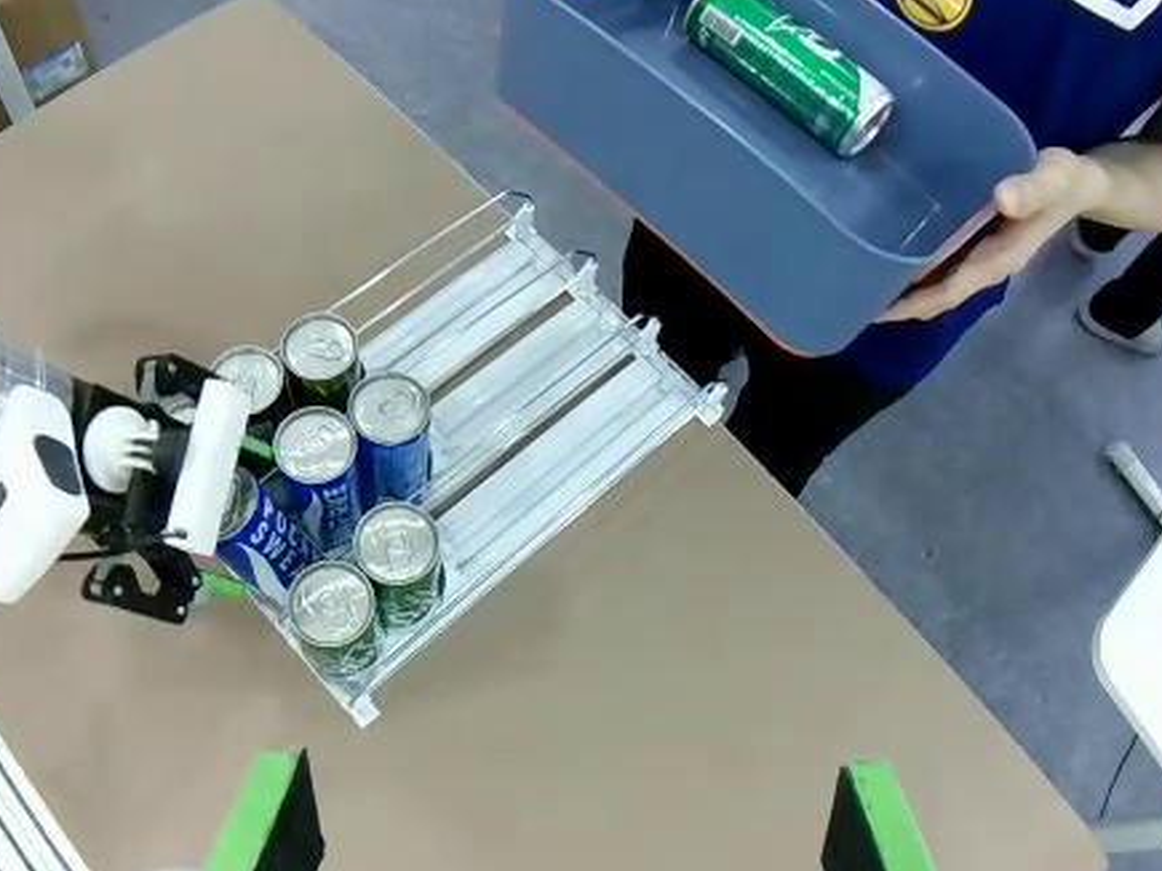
Input: Hey, how wide's the blue POCARI SWEAT can at (319,487)? Answer in a sentence.
Output: The real width of the blue POCARI SWEAT can at (319,487) is roughly 52 millimeters.
Input: need distance the green can at (733,22) to the blue POCARI SWEAT can at (319,487)
Answer in a sentence.
Output: As the crow flies, the green can at (733,22) to the blue POCARI SWEAT can at (319,487) is 380 millimeters.
